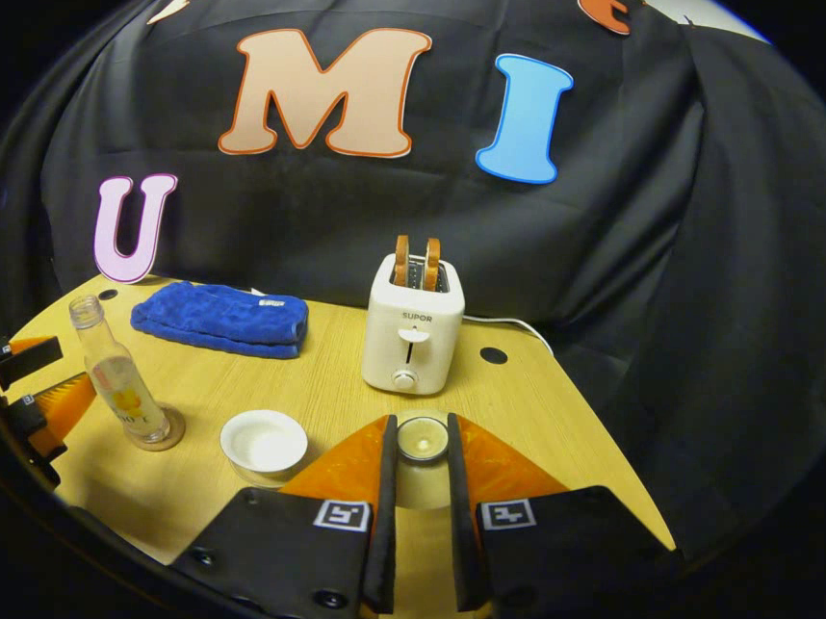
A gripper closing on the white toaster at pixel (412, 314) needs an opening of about 11.6 cm.
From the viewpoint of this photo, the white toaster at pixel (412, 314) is 37.3 cm away.
